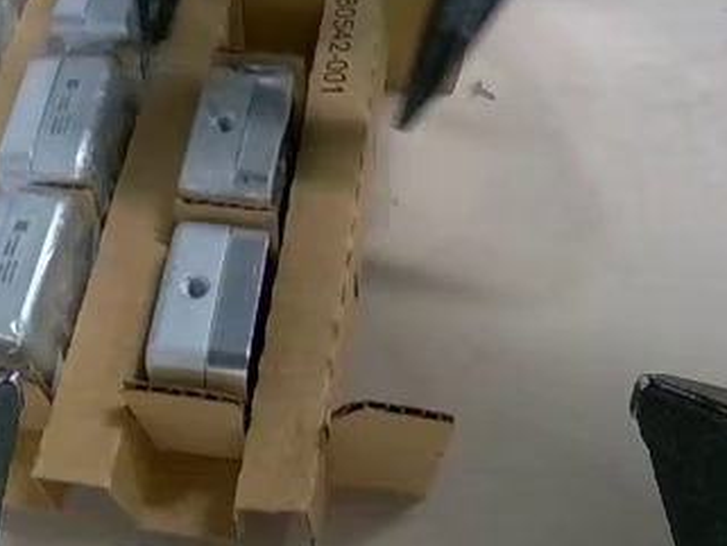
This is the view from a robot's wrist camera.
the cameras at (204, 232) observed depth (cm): 19.9
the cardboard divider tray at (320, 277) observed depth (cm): 20.5
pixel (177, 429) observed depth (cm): 18.9
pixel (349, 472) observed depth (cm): 20.3
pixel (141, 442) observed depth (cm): 18.9
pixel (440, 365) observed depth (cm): 23.4
